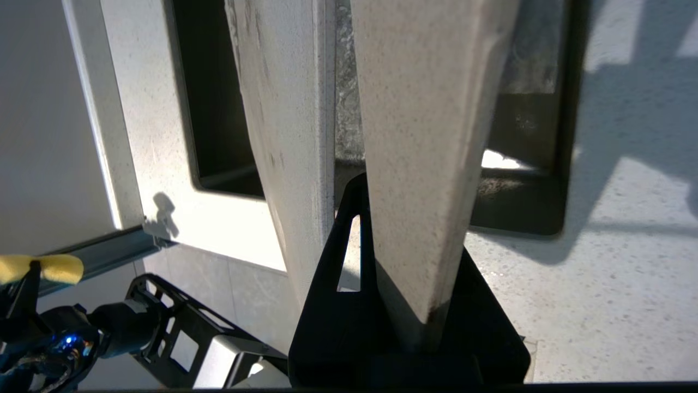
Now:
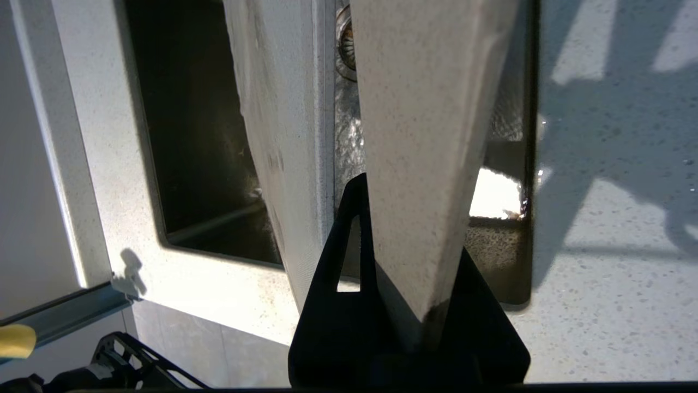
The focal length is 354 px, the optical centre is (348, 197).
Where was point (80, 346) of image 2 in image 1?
[113, 285]
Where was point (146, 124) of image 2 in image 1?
[183, 68]
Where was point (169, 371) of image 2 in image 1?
[200, 310]
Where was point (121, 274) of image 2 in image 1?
[153, 218]
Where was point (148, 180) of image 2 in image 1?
[183, 123]
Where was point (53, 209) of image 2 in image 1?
[90, 152]
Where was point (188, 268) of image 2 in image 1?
[223, 209]
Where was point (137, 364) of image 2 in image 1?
[169, 303]
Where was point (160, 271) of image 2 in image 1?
[193, 213]
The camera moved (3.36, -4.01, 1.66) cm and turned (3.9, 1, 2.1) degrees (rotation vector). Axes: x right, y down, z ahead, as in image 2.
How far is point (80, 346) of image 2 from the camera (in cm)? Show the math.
Same point in image 1: (113, 285)
Lens distortion: small
With the camera's turn undone = (113, 285) rotated by (-3.9, -1, -2.1) degrees = (103, 321)
Disparity in y = 321 - 346 = -25 px
Pixels from centre = 321 - 197 = 124 px
Depth = (focal length * move down - pixels from centre * move ahead) / disparity = (354 * (-4.01) - 124 * 1.66) / (-25) = (-1419.54 - 205.84) / (-25) = -1625.38 / (-25) = 65.0 cm
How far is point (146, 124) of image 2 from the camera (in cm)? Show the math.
Same point in image 1: (183, 68)
Lens distortion: small
With the camera's turn undone = (183, 68) rotated by (-3.9, -1, -2.1) degrees = (175, 100)
Disparity in x = 175 - 146 = 29 px
Pixels from centre = 175 - 348 = -173 px
Depth = (focal length * move right - pixels from centre * move ahead) / disparity = (354 * 3.36 - (-173) * 1.66) / 29 = (1189.44 - (-287.18)) / 29 = 1476.62 / 29 = 50.9 cm
